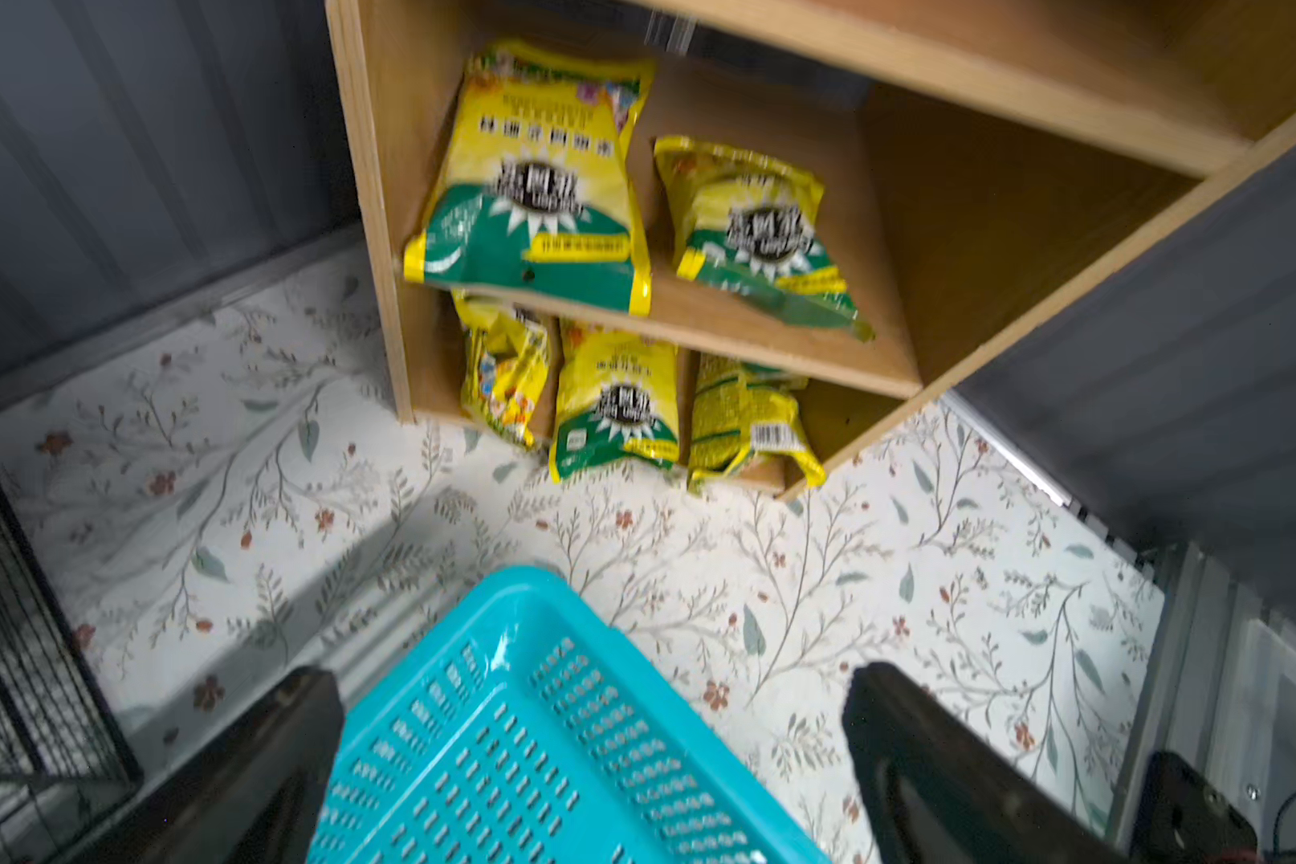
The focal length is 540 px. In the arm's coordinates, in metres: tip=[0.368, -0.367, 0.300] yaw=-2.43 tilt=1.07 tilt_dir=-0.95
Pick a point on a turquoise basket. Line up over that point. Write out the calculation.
Turquoise basket: at (524, 748)
Going straight down, the gripper lands at: (504, 747)
Error right in the image ≈ 0.012 m
Error up in the image ≈ -0.001 m
Image right, in the arm's axes = (cos(yaw), sin(yaw)) = (cos(-2.43), sin(-2.43)) = (-0.757, -0.653)
Image up, in the arm's axes = (-sin(yaw), cos(yaw)) = (0.653, -0.757)
Move = error right × image right + error up × image up = 0.012 × (-0.757, -0.653) + (-0.001) × (0.653, -0.757) = (-0.010, -0.007) m
Goal = tip + move = (0.368, -0.367) + (-0.010, -0.007) = (0.358, -0.374) m
Length of the move = √((-0.010)² + (-0.007)²) = 0.012 m
Lined up to begin with (within 0.02 m)? 0.012 < 0.02, so yes
